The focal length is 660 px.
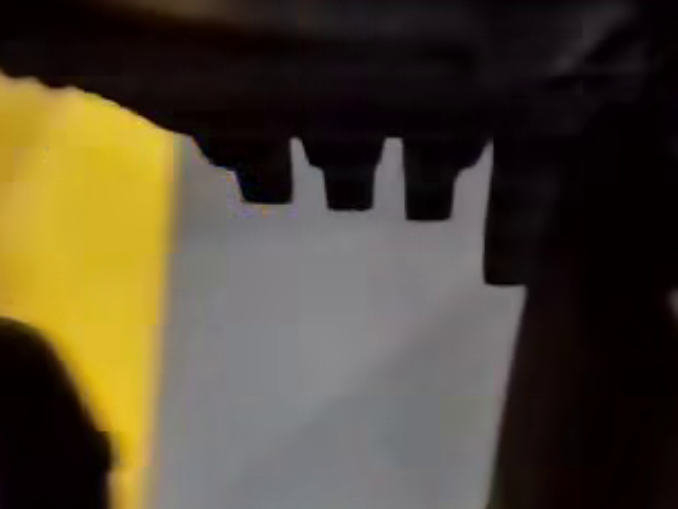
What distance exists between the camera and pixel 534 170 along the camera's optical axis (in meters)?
0.082

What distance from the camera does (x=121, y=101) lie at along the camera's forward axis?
0.225 ft

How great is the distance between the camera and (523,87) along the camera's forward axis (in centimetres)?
5.9

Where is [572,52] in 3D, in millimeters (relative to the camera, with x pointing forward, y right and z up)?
(54, 19, 17)

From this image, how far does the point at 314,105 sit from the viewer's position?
0.067 m

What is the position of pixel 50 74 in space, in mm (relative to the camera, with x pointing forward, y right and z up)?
(65, -27, 17)

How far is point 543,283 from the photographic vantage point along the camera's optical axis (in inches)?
2.36

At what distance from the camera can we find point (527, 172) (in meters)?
0.083

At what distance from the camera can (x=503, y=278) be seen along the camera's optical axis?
107 mm

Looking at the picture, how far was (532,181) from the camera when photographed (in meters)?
0.084

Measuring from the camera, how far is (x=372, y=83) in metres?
0.060

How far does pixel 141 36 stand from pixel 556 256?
0.132ft

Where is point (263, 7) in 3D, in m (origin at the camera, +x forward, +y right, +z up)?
(0.053, -0.006, 0.019)
